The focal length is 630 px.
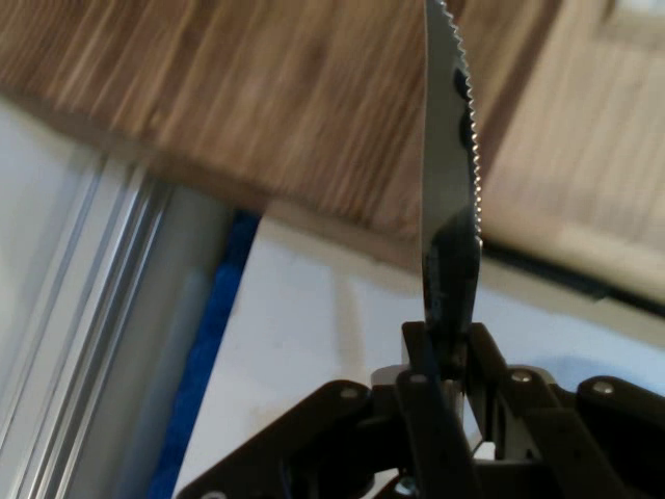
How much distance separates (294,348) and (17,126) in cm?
34.2

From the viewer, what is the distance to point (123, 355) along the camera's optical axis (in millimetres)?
609

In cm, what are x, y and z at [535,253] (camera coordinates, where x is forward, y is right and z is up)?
(37.4, 12.0, -0.3)

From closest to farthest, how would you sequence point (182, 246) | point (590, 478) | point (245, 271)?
point (590, 478) < point (245, 271) < point (182, 246)

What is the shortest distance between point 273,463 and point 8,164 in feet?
1.875

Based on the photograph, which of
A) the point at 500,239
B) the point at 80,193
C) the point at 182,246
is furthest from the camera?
the point at 182,246

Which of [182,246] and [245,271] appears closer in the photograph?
[245,271]

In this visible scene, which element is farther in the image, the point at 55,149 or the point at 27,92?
the point at 55,149

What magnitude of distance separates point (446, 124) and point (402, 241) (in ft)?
0.714

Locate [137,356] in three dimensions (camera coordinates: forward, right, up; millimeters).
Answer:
(654, -202, -111)

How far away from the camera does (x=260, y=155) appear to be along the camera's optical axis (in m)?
0.382

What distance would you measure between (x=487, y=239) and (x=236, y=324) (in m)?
0.222

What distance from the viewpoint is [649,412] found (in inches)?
4.98

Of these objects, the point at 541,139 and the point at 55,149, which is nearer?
the point at 541,139

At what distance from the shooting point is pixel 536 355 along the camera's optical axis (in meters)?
0.447

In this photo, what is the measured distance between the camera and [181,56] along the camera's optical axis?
1.345 feet

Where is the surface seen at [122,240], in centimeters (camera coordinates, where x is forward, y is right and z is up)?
(56.0, -18.7, 0.7)

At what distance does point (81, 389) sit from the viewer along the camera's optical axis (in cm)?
54.5

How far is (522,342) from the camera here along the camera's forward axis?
451 millimetres

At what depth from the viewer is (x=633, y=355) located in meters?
0.432

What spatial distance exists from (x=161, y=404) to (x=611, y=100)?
580mm

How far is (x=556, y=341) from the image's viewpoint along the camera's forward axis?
0.446 metres
